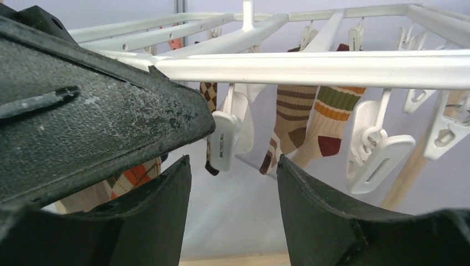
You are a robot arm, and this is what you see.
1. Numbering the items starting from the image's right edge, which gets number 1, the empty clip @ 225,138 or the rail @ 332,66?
the rail
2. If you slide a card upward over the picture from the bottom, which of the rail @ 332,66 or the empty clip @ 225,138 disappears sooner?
the empty clip
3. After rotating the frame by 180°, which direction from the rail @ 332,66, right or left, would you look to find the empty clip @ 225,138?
right
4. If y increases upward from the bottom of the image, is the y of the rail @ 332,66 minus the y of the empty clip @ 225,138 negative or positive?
positive
